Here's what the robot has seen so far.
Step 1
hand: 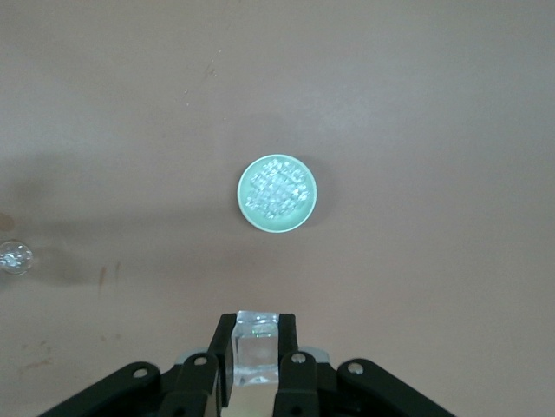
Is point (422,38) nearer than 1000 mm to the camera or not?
Yes
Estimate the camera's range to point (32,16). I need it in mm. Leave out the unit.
583
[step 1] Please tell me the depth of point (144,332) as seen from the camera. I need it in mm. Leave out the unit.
680
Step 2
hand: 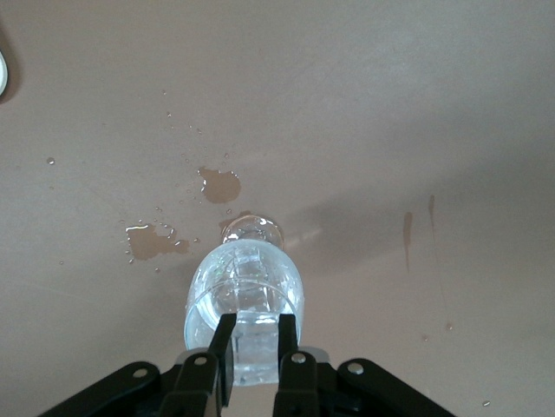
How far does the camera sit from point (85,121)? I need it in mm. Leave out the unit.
349
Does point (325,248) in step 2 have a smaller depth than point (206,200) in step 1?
Yes
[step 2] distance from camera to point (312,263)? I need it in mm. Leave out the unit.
381
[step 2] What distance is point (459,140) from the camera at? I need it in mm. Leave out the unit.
367
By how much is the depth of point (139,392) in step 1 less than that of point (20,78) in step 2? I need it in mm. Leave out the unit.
238
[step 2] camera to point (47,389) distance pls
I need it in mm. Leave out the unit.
390
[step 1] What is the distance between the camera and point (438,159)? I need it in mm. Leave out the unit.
606
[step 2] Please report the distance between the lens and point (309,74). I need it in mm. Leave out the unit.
351
